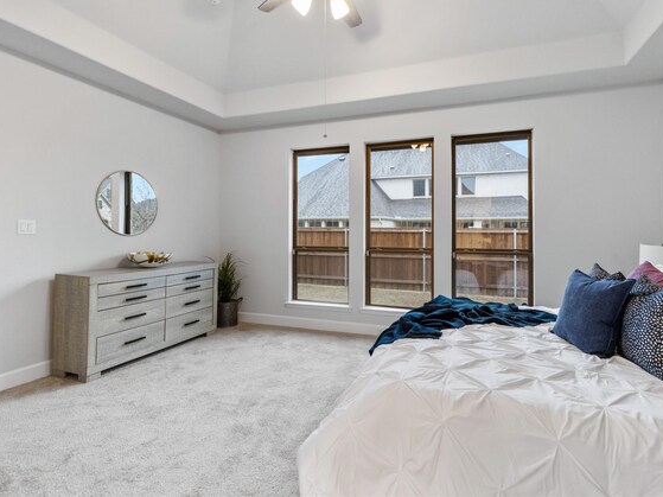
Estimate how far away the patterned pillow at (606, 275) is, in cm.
211.3
